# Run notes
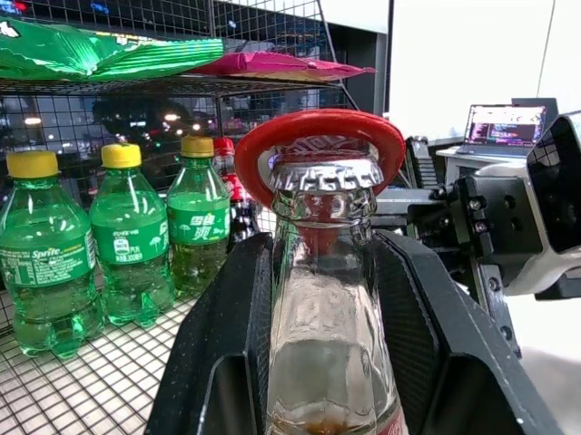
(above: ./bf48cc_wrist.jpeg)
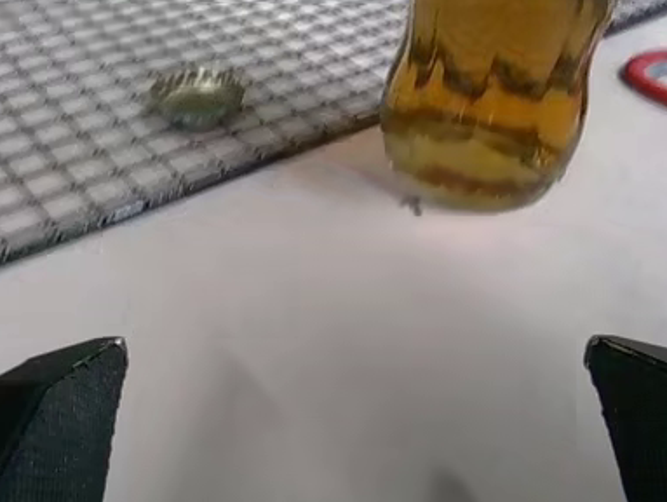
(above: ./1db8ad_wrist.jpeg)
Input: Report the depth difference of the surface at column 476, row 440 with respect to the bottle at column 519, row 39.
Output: About -42 mm
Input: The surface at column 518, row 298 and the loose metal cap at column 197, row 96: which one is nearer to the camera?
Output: The surface at column 518, row 298
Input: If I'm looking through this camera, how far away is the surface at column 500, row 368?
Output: About 139 mm
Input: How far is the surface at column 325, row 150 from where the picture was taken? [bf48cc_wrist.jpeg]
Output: About 95 mm
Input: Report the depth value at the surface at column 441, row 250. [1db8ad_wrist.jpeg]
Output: About 168 mm
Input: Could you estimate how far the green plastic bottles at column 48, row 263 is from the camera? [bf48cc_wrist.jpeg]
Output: About 259 mm
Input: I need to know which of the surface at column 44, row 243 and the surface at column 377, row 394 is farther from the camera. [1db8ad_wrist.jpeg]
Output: The surface at column 44, row 243
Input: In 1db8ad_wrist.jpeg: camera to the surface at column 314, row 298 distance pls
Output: About 152 mm
